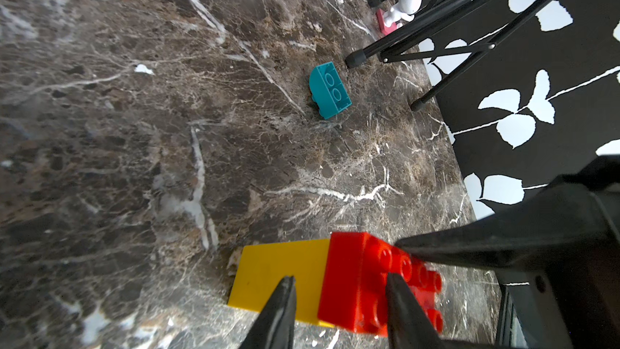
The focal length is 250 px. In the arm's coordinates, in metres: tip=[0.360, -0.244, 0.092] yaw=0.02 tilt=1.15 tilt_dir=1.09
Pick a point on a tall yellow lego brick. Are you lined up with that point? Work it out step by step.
Tall yellow lego brick: pixel (269, 262)
Spot straight below the gripper: (335, 285)
Error right in the picture ≈ 0.001 m
Error up in the picture ≈ 0.009 m
Picture right, in the arm's axes = (cos(yaw), sin(yaw)) = (cos(0.02), sin(0.02)) = (1.000, 0.020)
Picture up, in the arm's axes = (-sin(yaw), cos(yaw)) = (-0.020, 1.000)
Move = error right × picture right + error up × picture up = 0.001 × (1.000, 0.020) + 0.009 × (-0.020, 1.000) = (0.001, 0.009) m
Target = tip + move = (0.360, -0.244) + (0.001, 0.009) = (0.361, -0.235) m
Length of the move = √(0.001² + 0.009²) = 0.009 m
Lined up (within 0.02 m)? 0.009 < 0.02, so yes
